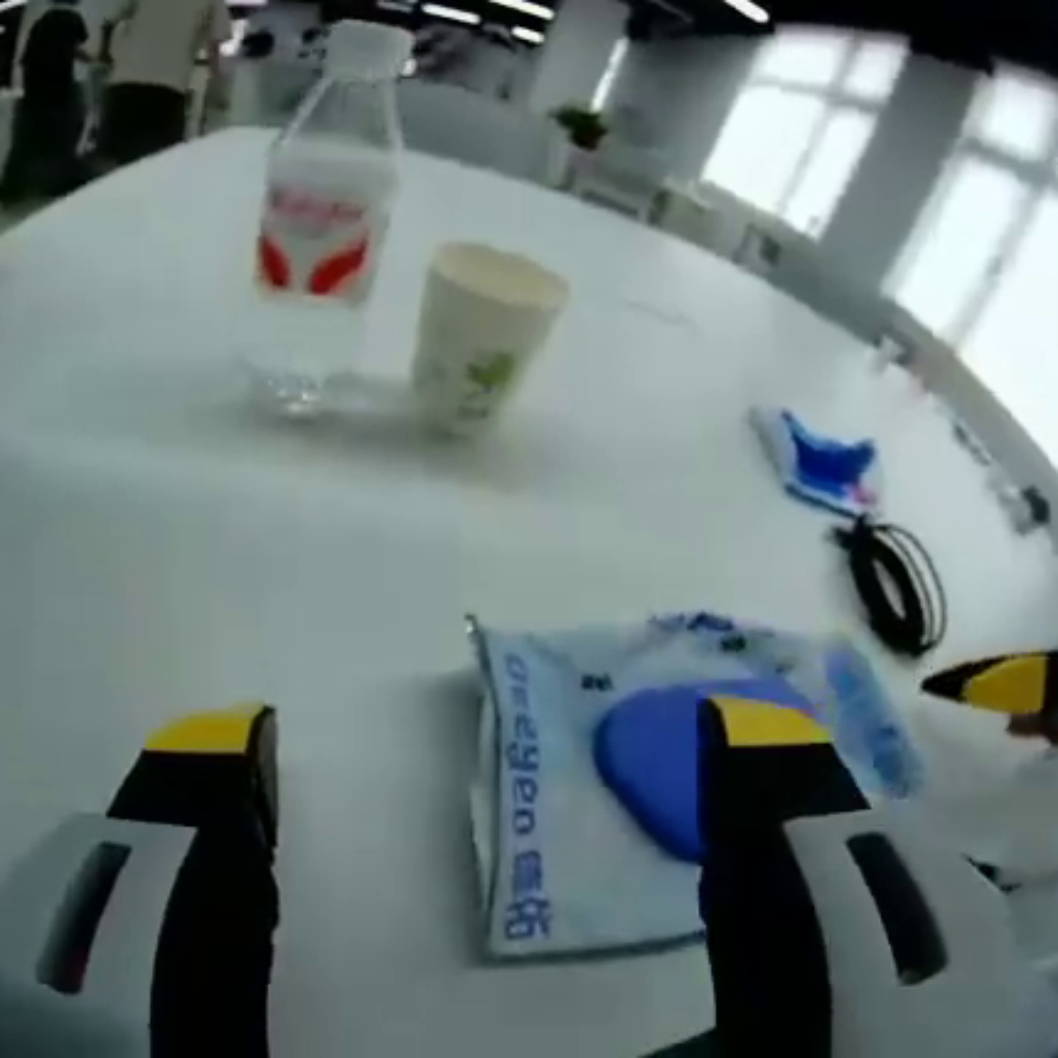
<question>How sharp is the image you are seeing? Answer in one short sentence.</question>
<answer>The image is blurry and lacks fine detail.</answer>
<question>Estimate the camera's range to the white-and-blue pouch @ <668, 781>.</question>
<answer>0.149 m</answer>
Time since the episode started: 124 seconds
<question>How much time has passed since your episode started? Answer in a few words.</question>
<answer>124 seconds</answer>
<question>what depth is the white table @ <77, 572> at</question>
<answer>0.147 m</answer>
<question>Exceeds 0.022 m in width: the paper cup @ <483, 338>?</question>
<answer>yes</answer>
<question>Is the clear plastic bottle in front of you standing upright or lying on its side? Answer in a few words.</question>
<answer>Standing upright</answer>
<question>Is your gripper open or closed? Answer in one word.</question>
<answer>Open</answer>
